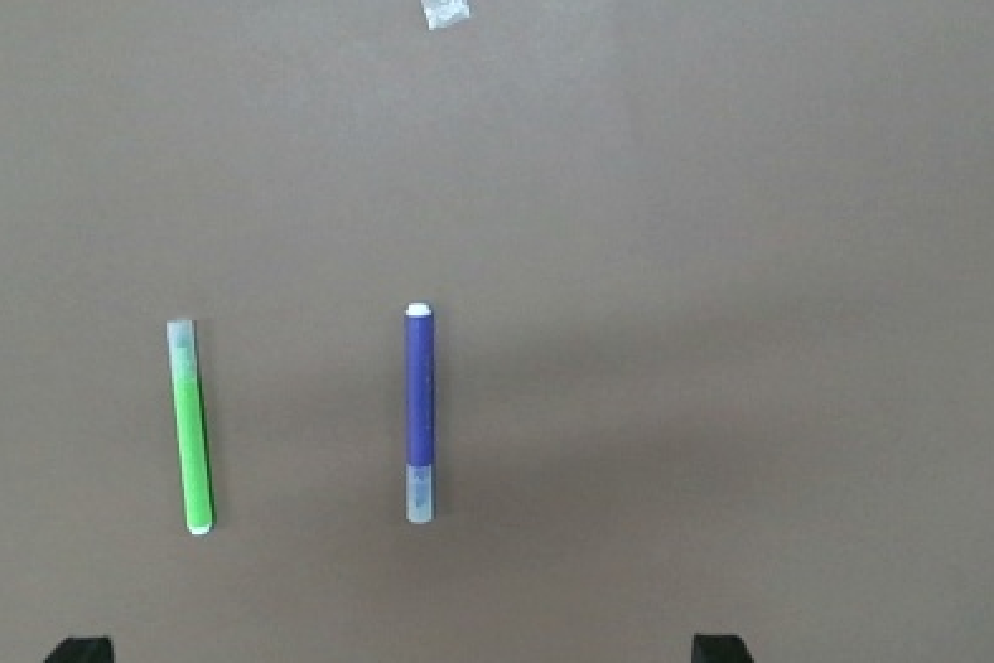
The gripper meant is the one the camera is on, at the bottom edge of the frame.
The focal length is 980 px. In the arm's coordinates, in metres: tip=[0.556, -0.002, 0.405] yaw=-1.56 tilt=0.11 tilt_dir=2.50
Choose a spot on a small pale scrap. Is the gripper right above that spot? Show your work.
Small pale scrap: at (445, 3)
Where the gripper would land: (494, 275)
Gap right in the image ~ -0.026 m
Gap up in the image ~ 0.155 m
Image right, in the arm's axes = (cos(yaw), sin(yaw)) = (cos(-1.56), sin(-1.56)) = (0.011, -1.000)
Image up, in the arm's axes = (-sin(yaw), cos(yaw)) = (1.000, 0.011)
Move = gap right * image right + gap up * image up = -0.026 * (0.011, -1.000) + 0.155 * (1.000, 0.011) = (0.155, 0.028) m
Target = tip + move = (0.556, -0.002) + (0.155, 0.028) = (0.711, 0.026) m
Distance to move = sqrt(0.155**2 + 0.028**2) = 0.158 m
Lined up (within 0.02 m)? 0.158 >= 0.02, so no
